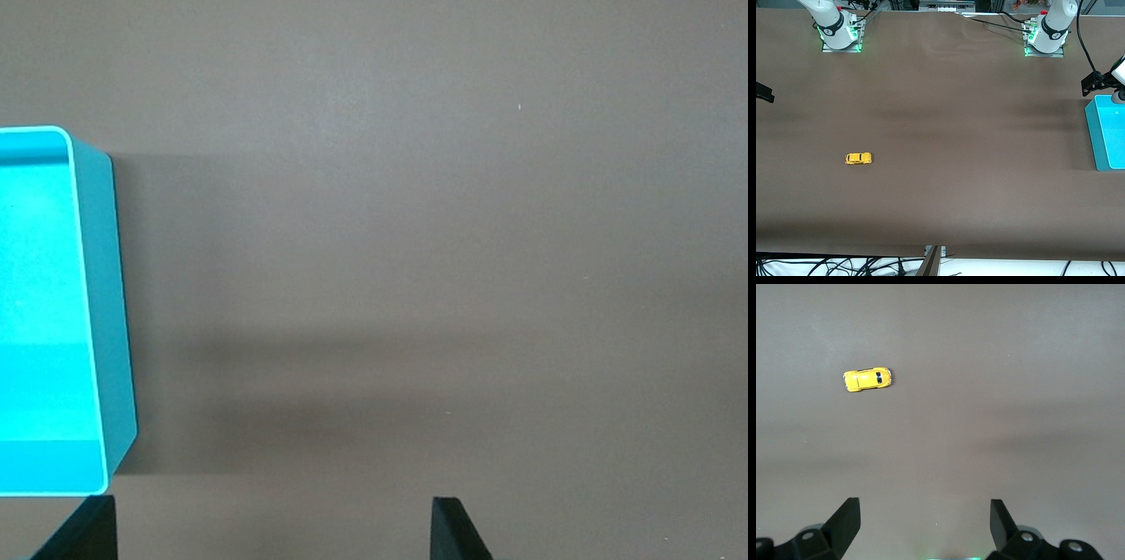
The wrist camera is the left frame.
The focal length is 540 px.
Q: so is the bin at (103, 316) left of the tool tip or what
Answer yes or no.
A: Yes.
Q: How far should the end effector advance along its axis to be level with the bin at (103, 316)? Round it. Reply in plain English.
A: Moving straight along its axis, the tool tip reaches the level of the bin at (103, 316) after 0.33 m.
